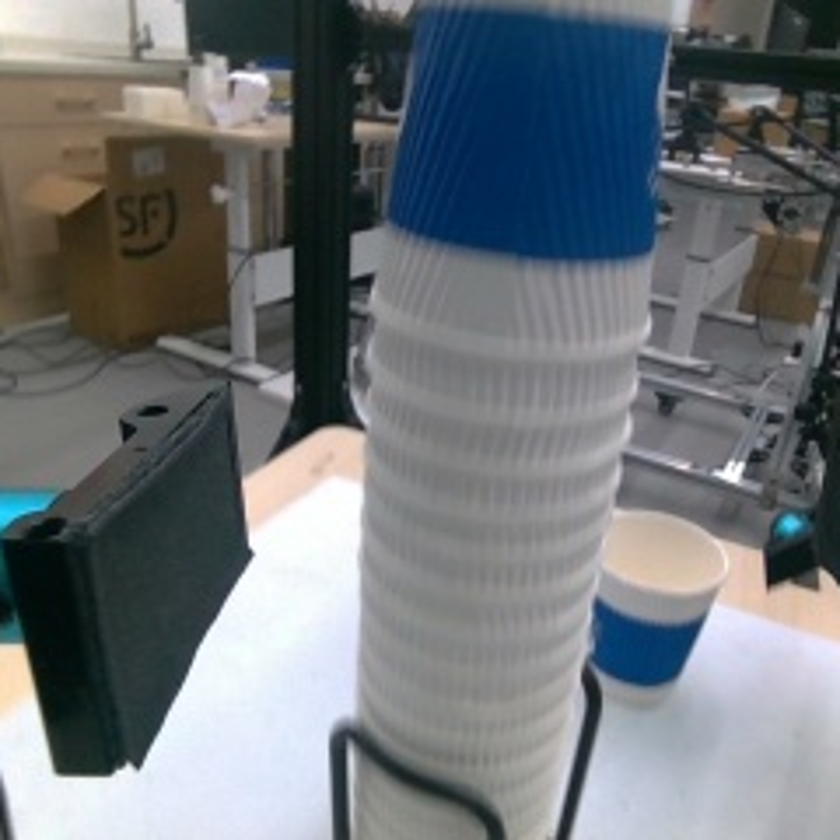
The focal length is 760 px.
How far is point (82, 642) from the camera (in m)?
0.066
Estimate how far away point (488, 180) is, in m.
0.170
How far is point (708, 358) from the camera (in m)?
2.848
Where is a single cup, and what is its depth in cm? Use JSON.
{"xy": [656, 596], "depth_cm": 40.0}
